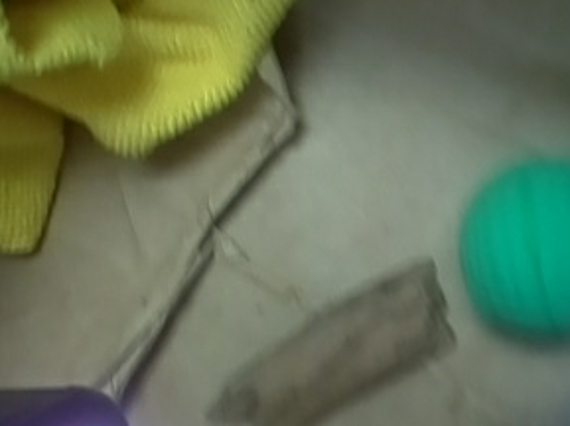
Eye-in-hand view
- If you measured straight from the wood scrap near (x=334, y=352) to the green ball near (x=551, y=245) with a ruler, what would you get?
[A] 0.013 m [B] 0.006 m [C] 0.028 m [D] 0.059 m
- [D]
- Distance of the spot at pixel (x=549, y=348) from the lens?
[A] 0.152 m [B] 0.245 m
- [A]
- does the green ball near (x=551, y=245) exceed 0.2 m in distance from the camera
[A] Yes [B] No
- [B]
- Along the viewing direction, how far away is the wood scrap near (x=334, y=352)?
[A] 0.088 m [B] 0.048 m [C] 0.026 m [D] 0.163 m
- [D]
